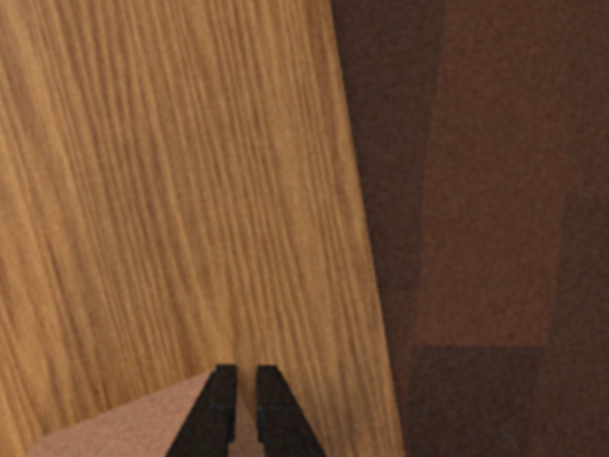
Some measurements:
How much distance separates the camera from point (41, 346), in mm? approximately 171 mm
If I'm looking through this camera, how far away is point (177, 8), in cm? approximately 16.3 cm
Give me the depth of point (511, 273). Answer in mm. approximately 185 mm
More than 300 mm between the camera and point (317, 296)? no
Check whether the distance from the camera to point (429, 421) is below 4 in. no
